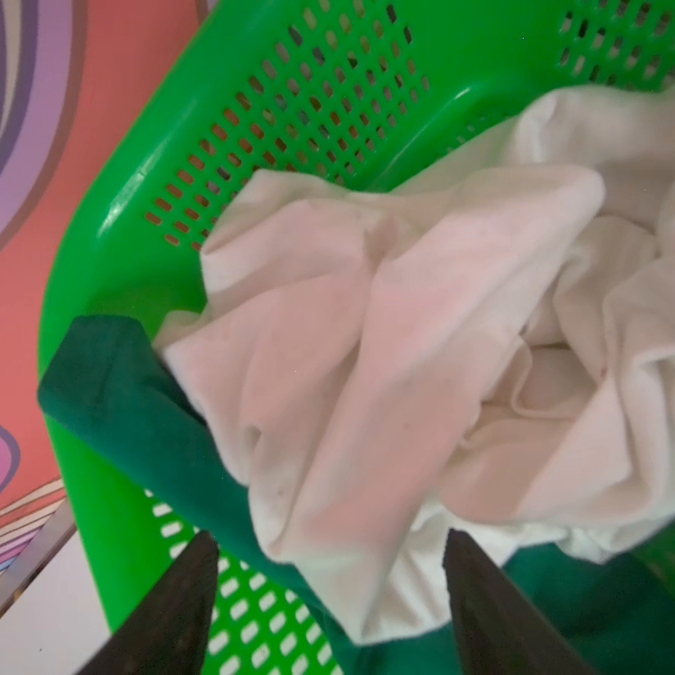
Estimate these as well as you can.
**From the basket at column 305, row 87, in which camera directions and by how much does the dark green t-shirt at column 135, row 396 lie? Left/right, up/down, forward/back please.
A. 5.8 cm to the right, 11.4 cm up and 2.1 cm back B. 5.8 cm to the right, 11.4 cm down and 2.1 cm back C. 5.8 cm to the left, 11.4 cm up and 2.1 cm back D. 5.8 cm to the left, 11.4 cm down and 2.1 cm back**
D

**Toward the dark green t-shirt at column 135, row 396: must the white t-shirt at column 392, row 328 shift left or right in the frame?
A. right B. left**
B

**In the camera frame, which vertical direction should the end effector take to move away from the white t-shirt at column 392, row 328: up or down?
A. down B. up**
A

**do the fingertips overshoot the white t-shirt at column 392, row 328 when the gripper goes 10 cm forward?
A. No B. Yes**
B

